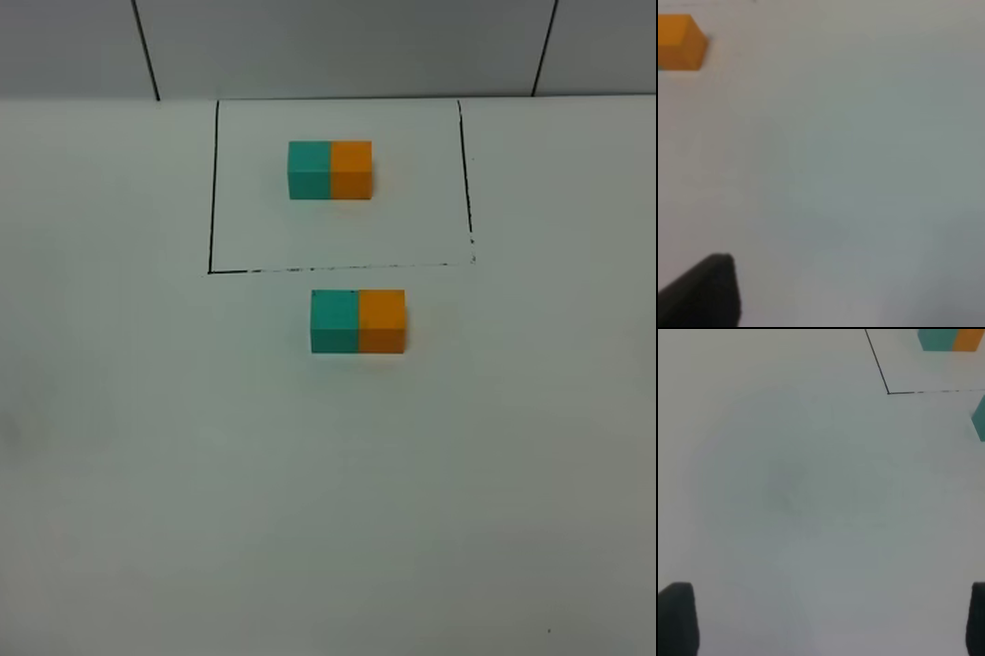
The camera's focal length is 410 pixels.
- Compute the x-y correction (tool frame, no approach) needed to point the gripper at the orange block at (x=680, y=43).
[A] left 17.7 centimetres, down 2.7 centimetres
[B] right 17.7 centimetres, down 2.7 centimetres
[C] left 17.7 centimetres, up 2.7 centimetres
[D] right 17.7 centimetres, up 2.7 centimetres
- [C] left 17.7 centimetres, up 2.7 centimetres
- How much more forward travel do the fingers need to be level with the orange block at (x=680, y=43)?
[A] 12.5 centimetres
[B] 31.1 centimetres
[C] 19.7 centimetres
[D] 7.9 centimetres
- [B] 31.1 centimetres
